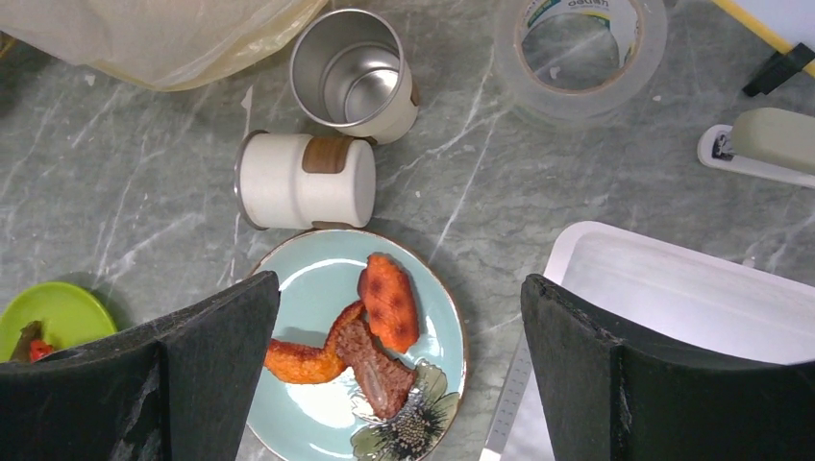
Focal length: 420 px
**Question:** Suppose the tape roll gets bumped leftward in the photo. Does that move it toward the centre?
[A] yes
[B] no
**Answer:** A

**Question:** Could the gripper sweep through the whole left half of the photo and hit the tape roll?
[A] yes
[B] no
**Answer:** B

